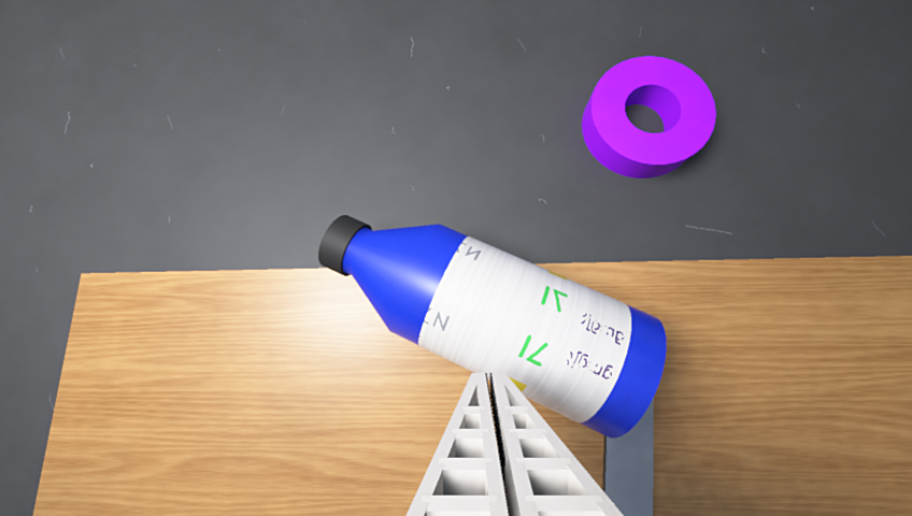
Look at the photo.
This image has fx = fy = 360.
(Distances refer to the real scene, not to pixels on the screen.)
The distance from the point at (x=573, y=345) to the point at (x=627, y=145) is 0.127 meters.
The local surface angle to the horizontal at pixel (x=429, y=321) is 34°.
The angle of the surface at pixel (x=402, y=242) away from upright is 53°.
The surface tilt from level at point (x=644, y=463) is 0°.
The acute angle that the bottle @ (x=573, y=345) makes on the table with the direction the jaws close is 25°.
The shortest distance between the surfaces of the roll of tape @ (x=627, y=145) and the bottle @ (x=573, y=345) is 0.083 meters.
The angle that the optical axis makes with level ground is 78°.
